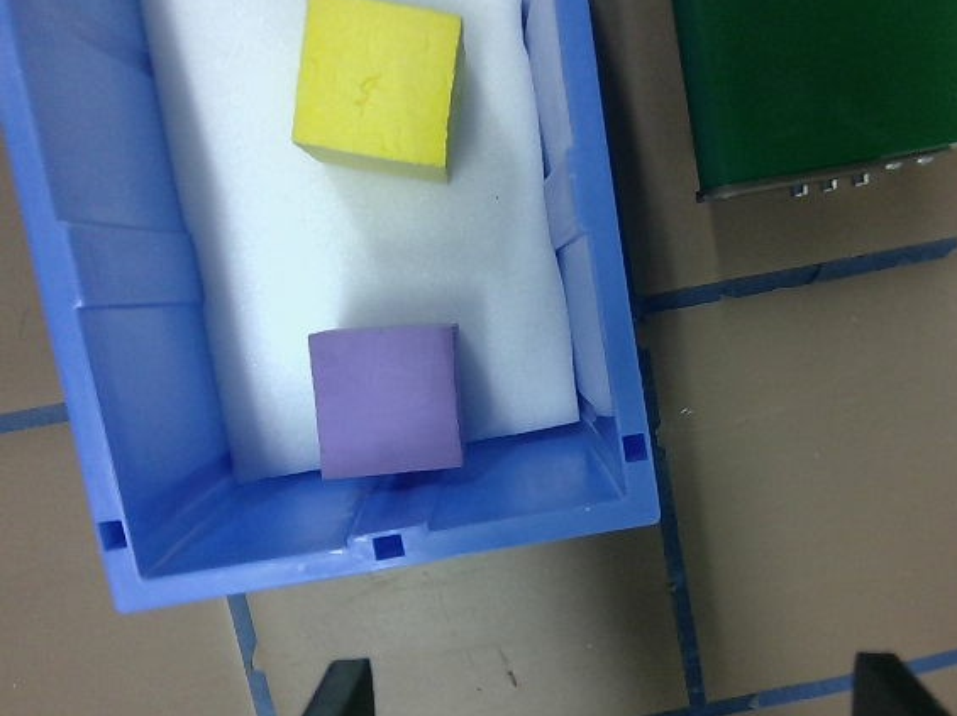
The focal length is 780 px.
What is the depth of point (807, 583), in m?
0.445
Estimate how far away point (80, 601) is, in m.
0.420
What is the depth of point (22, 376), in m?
0.400
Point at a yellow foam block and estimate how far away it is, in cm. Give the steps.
Pixel: (378, 58)
Opposite edges: (301, 73), (452, 92)
Span in the image = sqrt((452 - 301)^2 + (92 - 73)^2) = 152 px
True span: about 6.0 cm
Depth = focal length * true span / span in the image = 780 * 6.0 / 152 = 30.8 cm
